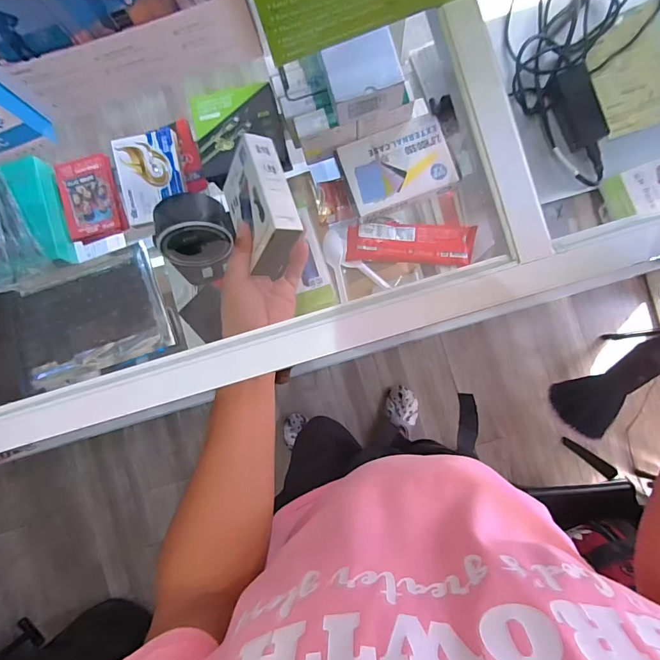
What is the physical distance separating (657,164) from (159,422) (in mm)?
1492

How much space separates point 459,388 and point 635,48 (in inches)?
39.84

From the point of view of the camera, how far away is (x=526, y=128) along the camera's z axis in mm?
527

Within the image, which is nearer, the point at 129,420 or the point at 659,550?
the point at 659,550

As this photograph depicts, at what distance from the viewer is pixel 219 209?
0.521 meters

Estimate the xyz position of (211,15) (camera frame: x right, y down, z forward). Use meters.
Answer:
(-0.081, -0.217, 0.295)

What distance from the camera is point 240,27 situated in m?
0.312

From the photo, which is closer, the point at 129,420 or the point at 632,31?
the point at 632,31

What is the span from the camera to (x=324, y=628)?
0.644 ft

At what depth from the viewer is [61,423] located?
34.0 centimetres

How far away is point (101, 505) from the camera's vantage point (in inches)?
55.67

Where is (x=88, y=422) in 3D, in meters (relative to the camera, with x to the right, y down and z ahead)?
(-0.204, 0.080, 0.344)

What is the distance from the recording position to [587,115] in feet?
1.635

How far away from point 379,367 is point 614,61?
3.252 feet

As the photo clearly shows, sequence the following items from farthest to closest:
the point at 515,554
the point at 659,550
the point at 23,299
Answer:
1. the point at 23,299
2. the point at 659,550
3. the point at 515,554

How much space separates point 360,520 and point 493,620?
0.120m

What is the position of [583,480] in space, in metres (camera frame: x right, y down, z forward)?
(0.867, 0.515, 1.288)

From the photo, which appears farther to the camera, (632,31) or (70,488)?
(70,488)

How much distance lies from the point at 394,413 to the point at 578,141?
951mm

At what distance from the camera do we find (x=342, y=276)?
0.572 metres

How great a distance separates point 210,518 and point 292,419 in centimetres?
97.7

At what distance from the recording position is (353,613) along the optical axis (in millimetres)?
202

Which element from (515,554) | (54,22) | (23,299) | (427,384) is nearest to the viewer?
(515,554)
